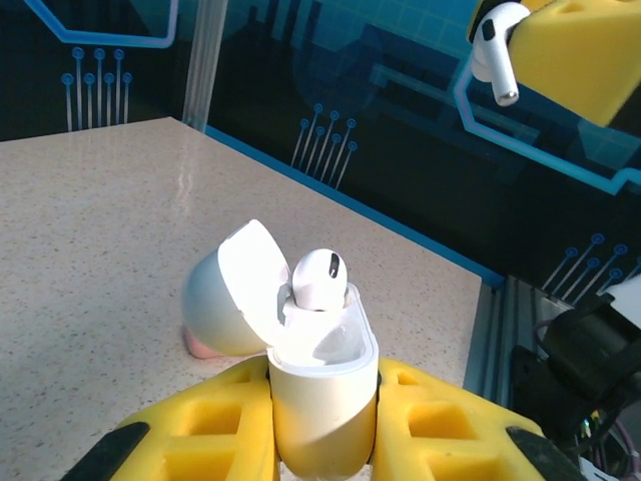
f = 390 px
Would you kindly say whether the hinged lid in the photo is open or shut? Open
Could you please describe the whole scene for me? Yellow gripper jaws hold a white earbud case above a pale speckled surface, with one earbud sitting in the case. Another yellow gripper at the upper right holds a second white earbud. Dark panels with blue circuit-style graphics stand behind the surface.
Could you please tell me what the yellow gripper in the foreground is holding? A white earbud charging case
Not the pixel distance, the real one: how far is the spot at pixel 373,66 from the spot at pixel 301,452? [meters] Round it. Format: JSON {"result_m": 0.71}
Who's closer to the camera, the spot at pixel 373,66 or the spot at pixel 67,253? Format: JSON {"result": "spot at pixel 67,253"}
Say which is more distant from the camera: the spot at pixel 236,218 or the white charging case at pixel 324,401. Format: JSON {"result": "spot at pixel 236,218"}
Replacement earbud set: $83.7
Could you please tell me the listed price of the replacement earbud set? $83.7
